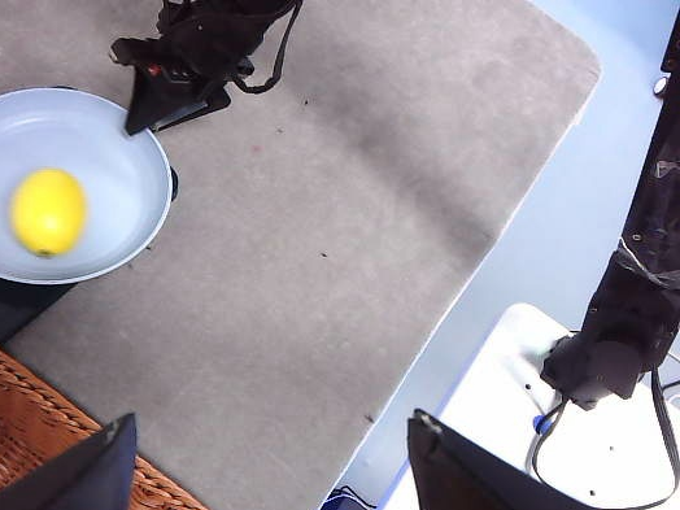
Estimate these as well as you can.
Question: Would the basket near <4, 428> be to the left of the fingers in this picture?
Answer: Yes

Question: left or right: which way should the lemon move to be centred horizontally in the shot?
Answer: Right

Question: Does pushing the gripper 66 cm ahead make its fingertips undershoot the basket near <4, 428>?
Answer: No

Question: Should the basket near <4, 428> go down or up in the frame in order to reach the lemon?
Answer: Up

